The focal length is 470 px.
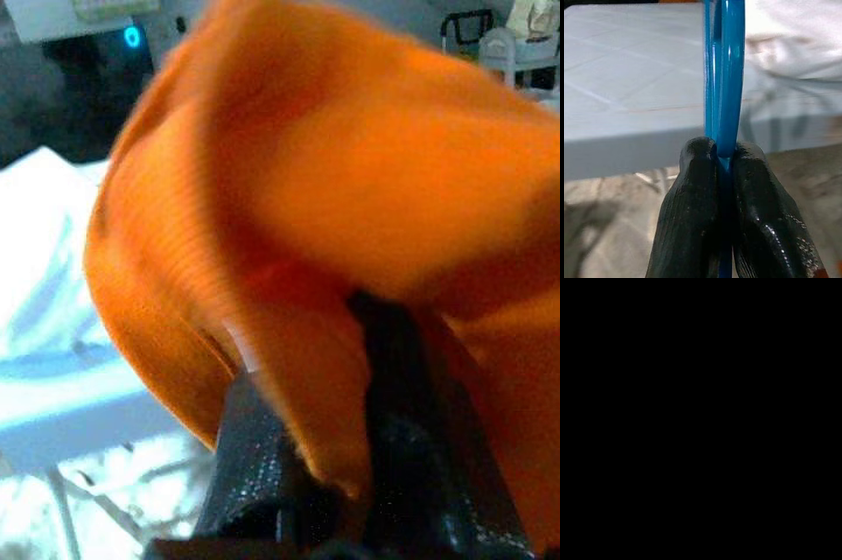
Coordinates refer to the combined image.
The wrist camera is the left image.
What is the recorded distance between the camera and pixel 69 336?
30.5 centimetres

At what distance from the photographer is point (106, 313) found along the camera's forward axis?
3.53 inches

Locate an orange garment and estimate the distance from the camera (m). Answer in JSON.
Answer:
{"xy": [384, 175], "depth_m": 0.064}

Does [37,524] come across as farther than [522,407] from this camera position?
Yes

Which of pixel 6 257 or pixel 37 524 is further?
pixel 37 524

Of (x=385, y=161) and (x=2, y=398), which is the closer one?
(x=385, y=161)

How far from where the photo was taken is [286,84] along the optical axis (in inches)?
2.65

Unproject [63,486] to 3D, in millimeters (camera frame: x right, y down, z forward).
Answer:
(-359, 344, 802)

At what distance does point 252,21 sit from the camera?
0.063 metres

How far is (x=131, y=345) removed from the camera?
0.090 metres

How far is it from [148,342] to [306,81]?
0.173 feet

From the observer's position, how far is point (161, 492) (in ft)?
3.727

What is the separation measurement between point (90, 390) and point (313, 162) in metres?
0.258

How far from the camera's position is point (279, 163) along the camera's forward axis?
0.210 feet

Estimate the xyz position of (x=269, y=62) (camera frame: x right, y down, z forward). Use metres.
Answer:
(-0.001, -0.030, 0.065)

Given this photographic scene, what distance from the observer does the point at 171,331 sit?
84 millimetres

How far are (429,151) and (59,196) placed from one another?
1.087 ft

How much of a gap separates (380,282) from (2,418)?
281 millimetres
